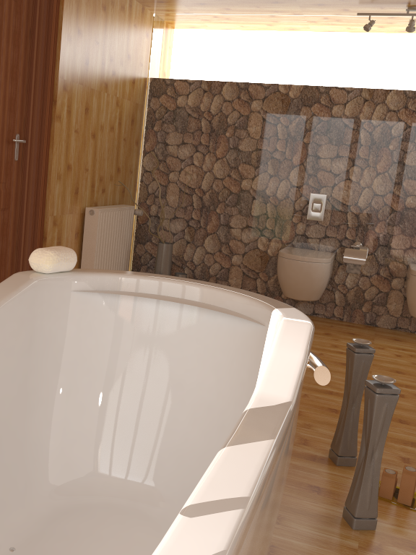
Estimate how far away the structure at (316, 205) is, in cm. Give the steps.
Edges: (318, 193), (315, 220)
Physical size ≈ 20.2 cm
Size in the image = √((318 - 315)² + (220 - 193)²) = 27 px
Focal length ≈ 640 px
Distance from the camera = focal length · physical size / size in the image = 640 · 20.2 / 27 = 478.8 cm
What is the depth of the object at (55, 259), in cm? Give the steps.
Edges: (28, 261), (76, 256)
Physical size ≈ 14.7 cm
Size in the image = √((76 - 28)² + (261 - 256)²) = 48 px
Distance from the camera = focal length · physical size / size in the image = 640 · 14.7 / 48 = 196.0 cm
